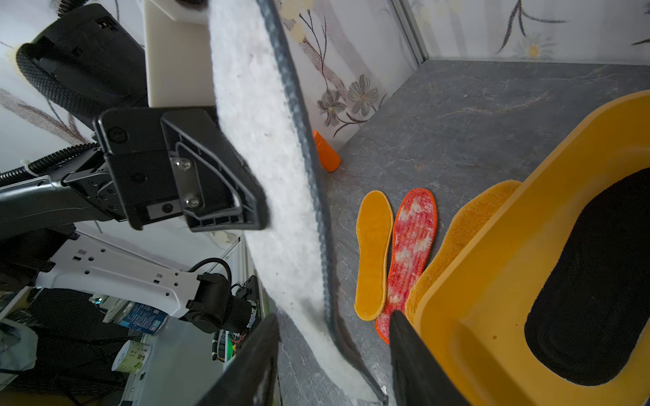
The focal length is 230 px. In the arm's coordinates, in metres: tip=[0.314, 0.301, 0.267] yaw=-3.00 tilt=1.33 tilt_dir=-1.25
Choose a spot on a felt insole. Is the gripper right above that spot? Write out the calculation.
Felt insole: pixel (373, 220)
Spot straight below the gripper: (330, 327)
Error right in the image ≈ -0.075 m (measured in the arm's xy plane; from this camera angle, the point appears right of the landing spot)
Error up in the image ≈ 0.266 m
Image right, in the arm's axes = (cos(yaw), sin(yaw)) = (cos(-3.00), sin(-3.00)) = (-0.990, -0.141)
Image up, in the arm's axes = (-sin(yaw), cos(yaw)) = (0.141, -0.990)
Move = error right · image right + error up · image up = -0.075 · (-0.990, -0.141) + 0.266 · (0.141, -0.990) = (0.112, -0.253) m
New position = tip + move = (0.314, 0.301) + (0.112, -0.253) = (0.426, 0.048) m
Length of the move = √(0.112² + (-0.253)²) = 0.277 m
Lined up (within 0.02 m)? 0.277 ≥ 0.02, so no
